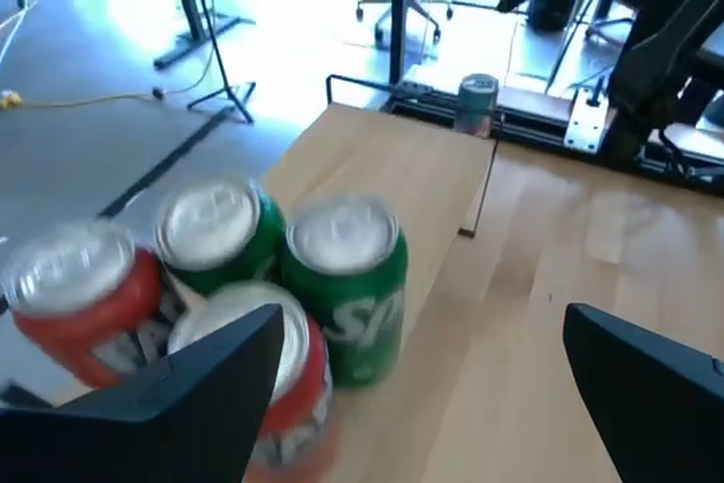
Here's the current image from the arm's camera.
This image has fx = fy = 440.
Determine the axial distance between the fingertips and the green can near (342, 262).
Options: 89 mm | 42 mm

89 mm

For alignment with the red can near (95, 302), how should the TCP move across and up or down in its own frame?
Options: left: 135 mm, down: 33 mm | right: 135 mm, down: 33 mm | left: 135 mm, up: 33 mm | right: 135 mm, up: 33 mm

left: 135 mm, down: 33 mm

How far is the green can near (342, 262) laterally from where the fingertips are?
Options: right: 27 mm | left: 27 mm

left: 27 mm

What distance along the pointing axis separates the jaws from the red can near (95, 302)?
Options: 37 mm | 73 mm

73 mm

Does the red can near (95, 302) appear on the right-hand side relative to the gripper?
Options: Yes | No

No

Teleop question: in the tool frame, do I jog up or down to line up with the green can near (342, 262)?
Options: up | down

down

